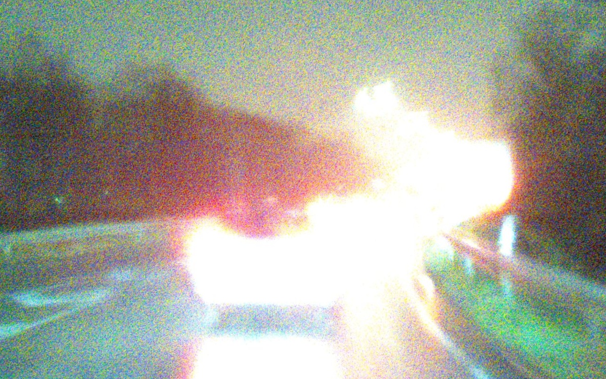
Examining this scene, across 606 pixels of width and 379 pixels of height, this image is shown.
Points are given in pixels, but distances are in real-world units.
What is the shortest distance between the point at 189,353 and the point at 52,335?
76.4 inches

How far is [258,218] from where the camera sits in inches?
390

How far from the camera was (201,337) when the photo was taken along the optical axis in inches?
368

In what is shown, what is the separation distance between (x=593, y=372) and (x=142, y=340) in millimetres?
4615

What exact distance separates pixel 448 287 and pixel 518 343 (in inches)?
214

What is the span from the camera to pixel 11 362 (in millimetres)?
7654

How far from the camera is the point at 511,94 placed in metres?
59.2

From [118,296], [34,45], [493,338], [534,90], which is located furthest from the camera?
[534,90]

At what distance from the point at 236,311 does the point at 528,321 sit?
349cm

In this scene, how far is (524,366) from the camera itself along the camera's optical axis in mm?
7778

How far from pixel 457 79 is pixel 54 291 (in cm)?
4970

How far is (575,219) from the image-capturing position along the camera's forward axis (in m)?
24.1

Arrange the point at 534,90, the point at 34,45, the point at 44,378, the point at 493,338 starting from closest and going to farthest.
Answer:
1. the point at 44,378
2. the point at 493,338
3. the point at 34,45
4. the point at 534,90

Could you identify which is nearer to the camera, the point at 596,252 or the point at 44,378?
the point at 44,378

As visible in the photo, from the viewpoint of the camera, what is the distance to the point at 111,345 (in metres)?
8.71

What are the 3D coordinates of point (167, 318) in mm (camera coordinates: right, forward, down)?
(-1732, 10390, 1580)

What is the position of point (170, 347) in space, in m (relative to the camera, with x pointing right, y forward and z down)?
(-1.42, 8.73, 1.62)

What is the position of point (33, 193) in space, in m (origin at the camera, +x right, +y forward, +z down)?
(-17.78, 53.21, 0.26)

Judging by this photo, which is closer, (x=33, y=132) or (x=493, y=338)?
(x=493, y=338)

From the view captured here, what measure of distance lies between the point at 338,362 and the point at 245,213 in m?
2.75

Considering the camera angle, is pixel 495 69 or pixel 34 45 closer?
pixel 34 45

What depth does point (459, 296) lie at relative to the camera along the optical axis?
12957 millimetres

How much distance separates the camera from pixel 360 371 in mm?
7394
